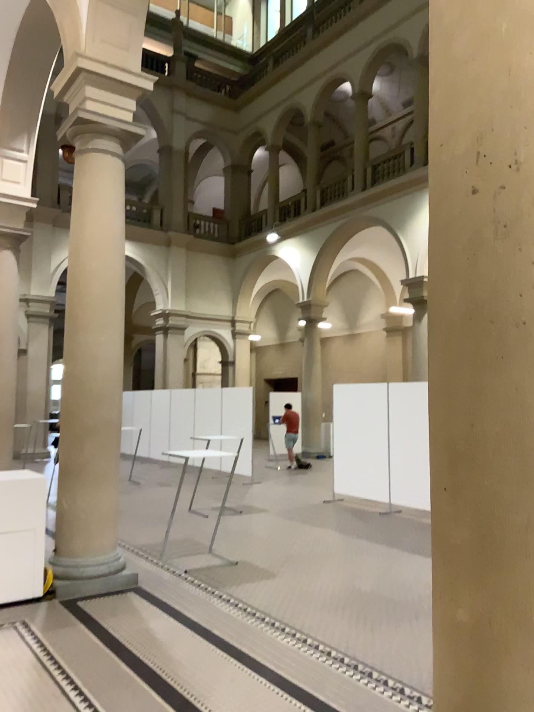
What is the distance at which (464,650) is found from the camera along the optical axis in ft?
6.00

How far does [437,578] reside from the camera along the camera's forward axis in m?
1.93

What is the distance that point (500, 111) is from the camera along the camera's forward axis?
1870mm

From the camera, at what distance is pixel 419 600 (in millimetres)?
4664

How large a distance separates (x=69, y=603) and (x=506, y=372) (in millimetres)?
4025

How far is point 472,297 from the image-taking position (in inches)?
74.6

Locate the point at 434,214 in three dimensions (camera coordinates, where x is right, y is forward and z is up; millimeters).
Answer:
(579, 2049, 462)

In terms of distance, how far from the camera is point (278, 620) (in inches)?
168

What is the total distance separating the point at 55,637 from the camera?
393cm

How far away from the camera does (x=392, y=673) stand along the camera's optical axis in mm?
3506

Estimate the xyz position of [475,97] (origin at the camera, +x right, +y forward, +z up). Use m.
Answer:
(0.68, 1.93, 0.82)

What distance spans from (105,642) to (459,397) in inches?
122

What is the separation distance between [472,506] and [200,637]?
2.80 meters

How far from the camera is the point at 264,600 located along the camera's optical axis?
15.3 ft

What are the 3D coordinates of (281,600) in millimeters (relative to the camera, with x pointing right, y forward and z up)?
(118, 4652, -1975)
